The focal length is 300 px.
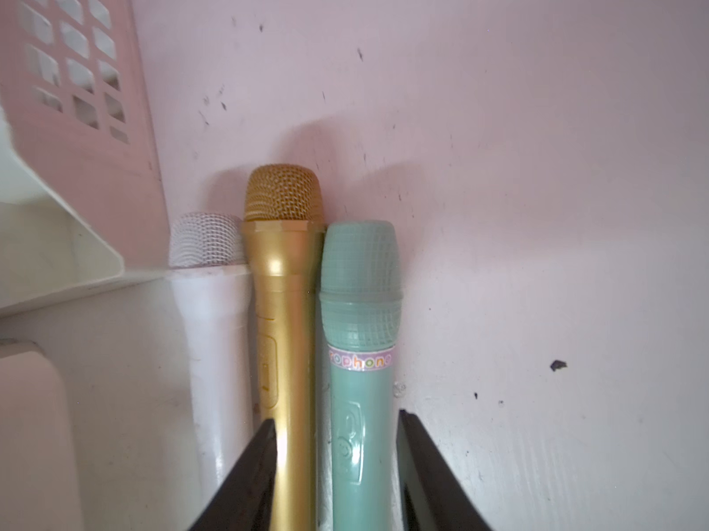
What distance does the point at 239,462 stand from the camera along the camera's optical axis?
2.93 inches

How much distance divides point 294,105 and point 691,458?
11.18 inches

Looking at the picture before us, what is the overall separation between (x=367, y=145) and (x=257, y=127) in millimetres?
73

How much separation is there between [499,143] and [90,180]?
227 mm

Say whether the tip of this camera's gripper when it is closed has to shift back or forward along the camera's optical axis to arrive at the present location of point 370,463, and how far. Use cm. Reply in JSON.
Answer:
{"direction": "forward", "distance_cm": 5.2}

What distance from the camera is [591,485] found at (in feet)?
0.553

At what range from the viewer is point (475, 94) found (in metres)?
0.176

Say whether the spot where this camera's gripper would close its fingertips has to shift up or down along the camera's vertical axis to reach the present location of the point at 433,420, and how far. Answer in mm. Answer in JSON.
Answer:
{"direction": "down", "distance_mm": 34}

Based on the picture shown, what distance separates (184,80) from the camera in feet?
0.643

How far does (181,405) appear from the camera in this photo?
0.637ft

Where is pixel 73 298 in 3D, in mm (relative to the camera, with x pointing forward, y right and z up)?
(198, -198, -21)

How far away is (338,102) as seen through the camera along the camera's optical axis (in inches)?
7.27

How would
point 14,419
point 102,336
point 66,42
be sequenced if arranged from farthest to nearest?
point 102,336 > point 66,42 > point 14,419

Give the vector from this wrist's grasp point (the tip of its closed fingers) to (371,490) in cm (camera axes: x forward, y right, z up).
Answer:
(5.4, 1.3, -5.4)

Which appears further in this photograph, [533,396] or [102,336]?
[102,336]

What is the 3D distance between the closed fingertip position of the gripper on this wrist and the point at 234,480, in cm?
3.5

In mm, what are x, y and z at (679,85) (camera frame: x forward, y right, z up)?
(167, 169, 88)

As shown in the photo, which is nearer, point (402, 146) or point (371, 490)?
point (371, 490)

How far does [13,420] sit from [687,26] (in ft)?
1.215

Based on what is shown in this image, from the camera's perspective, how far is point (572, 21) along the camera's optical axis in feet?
0.564

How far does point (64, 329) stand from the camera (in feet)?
0.670

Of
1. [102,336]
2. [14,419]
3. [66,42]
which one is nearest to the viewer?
[14,419]

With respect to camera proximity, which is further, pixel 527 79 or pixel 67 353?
pixel 67 353

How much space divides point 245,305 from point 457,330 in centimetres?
12.3

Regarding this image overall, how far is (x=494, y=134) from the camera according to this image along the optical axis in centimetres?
17.5

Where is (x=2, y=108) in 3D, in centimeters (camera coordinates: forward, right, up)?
(11.8, -15.1, 6.3)

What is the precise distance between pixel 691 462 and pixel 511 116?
19.3 centimetres
